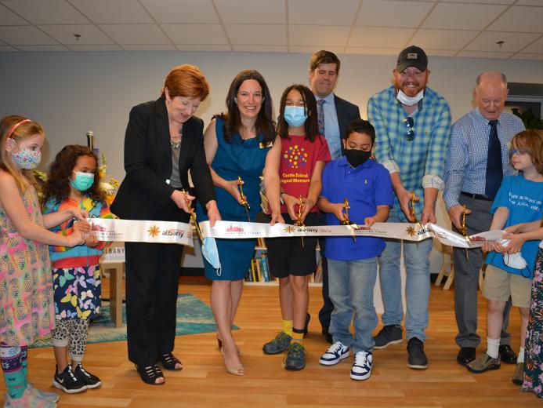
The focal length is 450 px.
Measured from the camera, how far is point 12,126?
2.11 m

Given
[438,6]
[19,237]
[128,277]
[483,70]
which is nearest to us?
[19,237]

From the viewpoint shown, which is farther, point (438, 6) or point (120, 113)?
point (120, 113)

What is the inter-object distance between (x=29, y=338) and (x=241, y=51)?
545 centimetres

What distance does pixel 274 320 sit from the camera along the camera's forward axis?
13.3 ft

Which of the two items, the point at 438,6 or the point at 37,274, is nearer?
the point at 37,274

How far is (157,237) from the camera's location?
2.41m

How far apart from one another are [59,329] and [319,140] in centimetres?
183

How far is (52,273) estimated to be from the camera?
242cm

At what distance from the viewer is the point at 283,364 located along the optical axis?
2.80 m

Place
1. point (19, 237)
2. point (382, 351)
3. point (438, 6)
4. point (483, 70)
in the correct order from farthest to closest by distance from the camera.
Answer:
1. point (483, 70)
2. point (438, 6)
3. point (382, 351)
4. point (19, 237)

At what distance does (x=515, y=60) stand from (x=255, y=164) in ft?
19.3

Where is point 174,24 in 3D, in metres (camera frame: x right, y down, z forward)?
(-1.22, -2.25, 5.67)

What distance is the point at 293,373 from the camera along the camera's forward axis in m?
2.68

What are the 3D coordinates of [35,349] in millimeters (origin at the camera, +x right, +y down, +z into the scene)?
(-1638, 1010, 3154)

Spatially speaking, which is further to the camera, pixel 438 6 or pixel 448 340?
pixel 438 6

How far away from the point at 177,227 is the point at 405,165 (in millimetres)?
1526

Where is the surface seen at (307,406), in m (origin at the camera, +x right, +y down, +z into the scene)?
(0.18, 1.02, 2.26)

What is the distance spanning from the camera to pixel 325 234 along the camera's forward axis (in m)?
2.58

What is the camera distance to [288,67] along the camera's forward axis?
6.72m

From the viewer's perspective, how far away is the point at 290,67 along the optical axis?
6.72 m

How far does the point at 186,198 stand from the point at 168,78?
0.66 meters

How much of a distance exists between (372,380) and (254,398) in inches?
28.1
